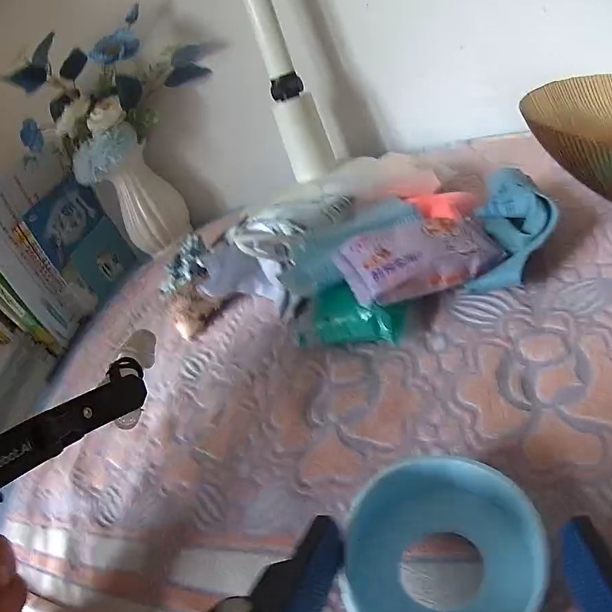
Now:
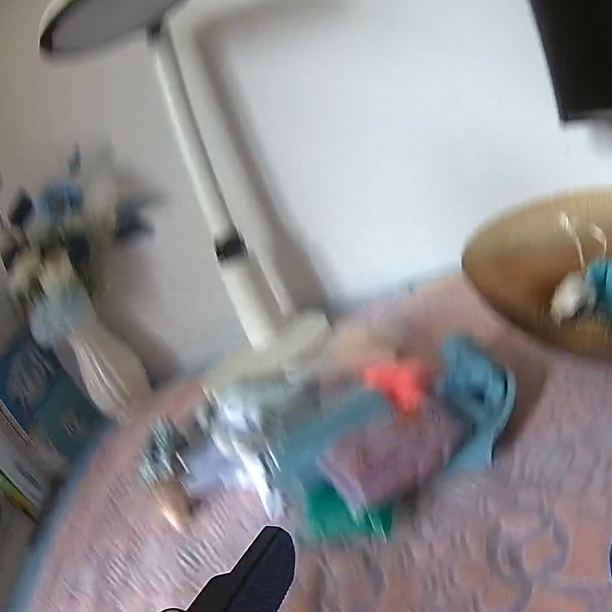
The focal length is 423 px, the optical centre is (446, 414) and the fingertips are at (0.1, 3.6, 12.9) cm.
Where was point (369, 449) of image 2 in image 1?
[391, 251]
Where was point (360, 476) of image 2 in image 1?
[376, 274]
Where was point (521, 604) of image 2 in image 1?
[525, 433]
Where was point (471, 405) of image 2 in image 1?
[508, 231]
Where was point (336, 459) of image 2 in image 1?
[354, 254]
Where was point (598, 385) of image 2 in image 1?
out of view
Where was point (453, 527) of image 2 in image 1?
[467, 345]
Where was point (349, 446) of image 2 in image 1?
[371, 244]
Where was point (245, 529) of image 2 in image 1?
[253, 336]
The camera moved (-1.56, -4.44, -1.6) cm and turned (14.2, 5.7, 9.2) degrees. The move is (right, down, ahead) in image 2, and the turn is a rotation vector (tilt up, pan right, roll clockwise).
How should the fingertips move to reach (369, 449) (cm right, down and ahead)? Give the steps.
Same point in image 1: (391, 251)
Lens distortion: too large to triangulate
Estimated depth ≈ 22.5 cm
Right of the camera = (x - centre x) × depth / focal length = (369 - 446) × 22.5 / 423 = -4.1 cm
Down from the camera = (y - centre y) × depth / focal length = (449 - 414) × 22.5 / 423 = 1.9 cm
Offset = (right, down, depth) - fingertips = (-4.1, 1.9, 22.5) - (0.1, 3.6, 12.9) = (-4.2, -1.7, 9.6) cm
Would the fingertips close on that exact spot? no
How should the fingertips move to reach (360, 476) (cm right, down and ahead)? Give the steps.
Same point in image 1: (376, 274)
Lens distortion: too large to triangulate
Estimated depth ≈ 21.4 cm
Right of the camera = (x - centre x) × depth / focal length = (360 - 446) × 21.4 / 423 = -4.4 cm
Down from the camera = (y - centre y) × depth / focal length = (476 - 414) × 21.4 / 423 = 3.1 cm
Offset = (right, down, depth) - fingertips = (-4.4, 3.1, 21.4) - (0.1, 3.6, 12.9) = (-4.5, -0.5, 8.5) cm
Would the fingertips close on that exact spot? no
